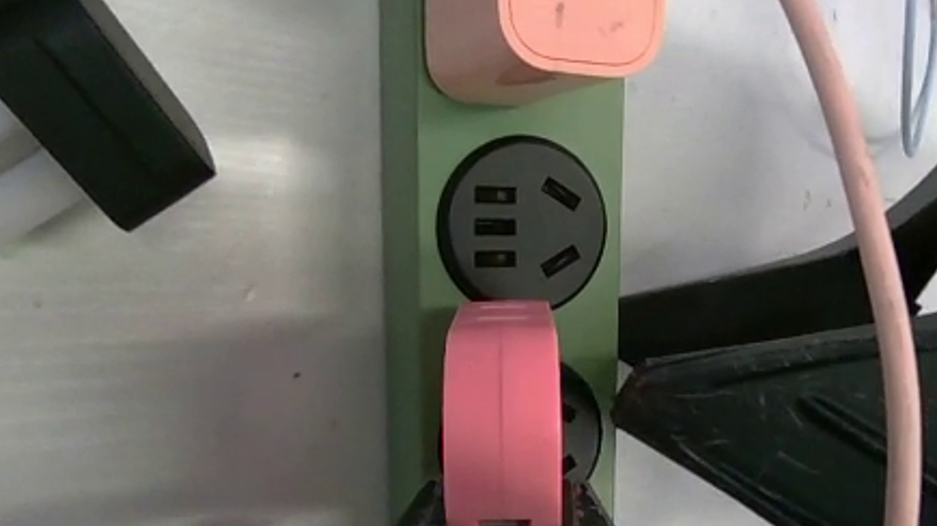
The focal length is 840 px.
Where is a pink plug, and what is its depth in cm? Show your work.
Location: (502, 399)
Edge pixels: (446, 515), (563, 515)
Apparent span = 563 − 446 = 117 px
Physical span ≈ 1.6 cm
Depth = focal length × physical span ÷ apparent span = 840 × 1.6 ÷ 117 = 11.5 cm
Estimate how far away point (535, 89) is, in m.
0.142
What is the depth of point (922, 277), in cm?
22.6
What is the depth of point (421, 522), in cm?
11.9
